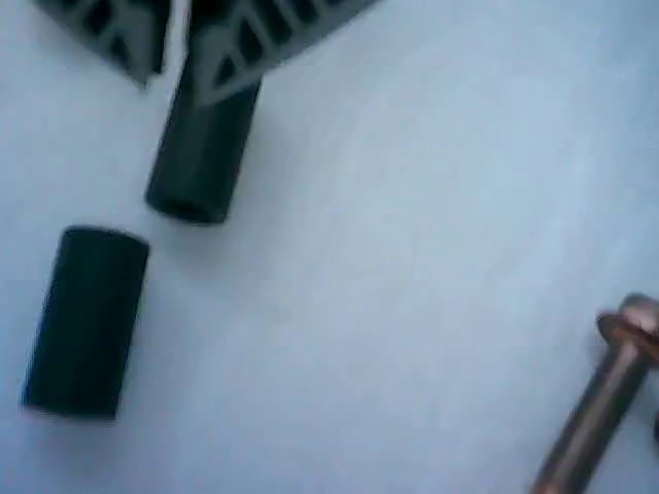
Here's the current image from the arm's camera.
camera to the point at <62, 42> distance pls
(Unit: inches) 9.3
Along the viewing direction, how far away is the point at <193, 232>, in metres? 0.250
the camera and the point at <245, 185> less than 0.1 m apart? No.
